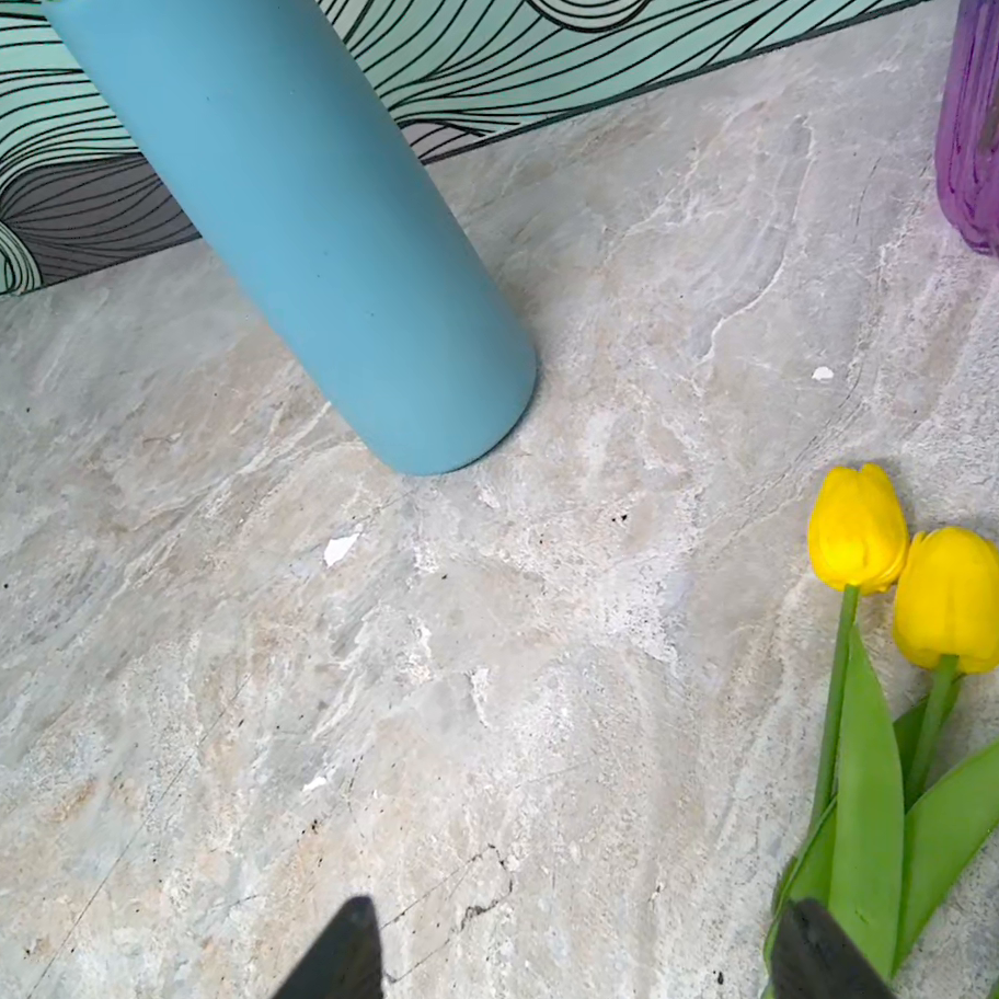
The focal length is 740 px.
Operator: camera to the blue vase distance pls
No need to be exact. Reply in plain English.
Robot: 0.23 m or so.
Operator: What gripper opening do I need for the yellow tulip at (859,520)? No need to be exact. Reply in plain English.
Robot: 0.03 m
